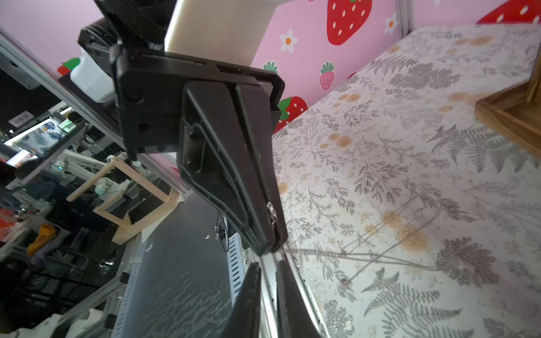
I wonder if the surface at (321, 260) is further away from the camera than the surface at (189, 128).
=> yes
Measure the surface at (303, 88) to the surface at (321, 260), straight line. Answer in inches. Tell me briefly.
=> About 22.5 inches, straight-line.
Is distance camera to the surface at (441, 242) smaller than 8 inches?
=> no
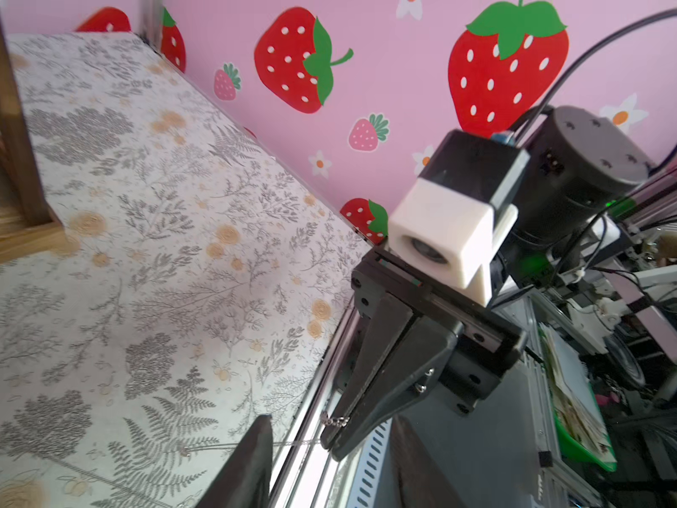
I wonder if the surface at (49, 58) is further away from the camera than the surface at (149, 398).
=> yes
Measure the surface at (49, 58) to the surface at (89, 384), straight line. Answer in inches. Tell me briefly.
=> About 20.5 inches, straight-line.
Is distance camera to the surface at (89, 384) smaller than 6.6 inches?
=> no
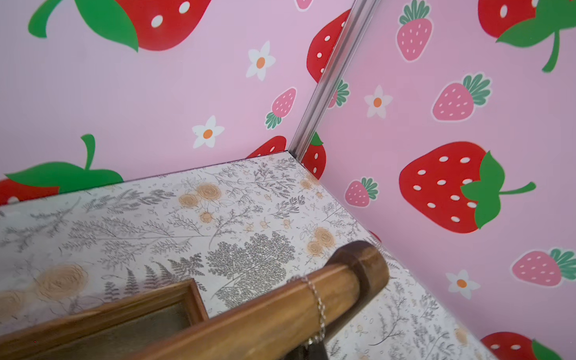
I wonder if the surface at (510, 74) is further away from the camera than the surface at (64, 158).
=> yes
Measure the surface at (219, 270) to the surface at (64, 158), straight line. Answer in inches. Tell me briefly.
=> About 8.8 inches, straight-line.
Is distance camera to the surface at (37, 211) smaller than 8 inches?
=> no
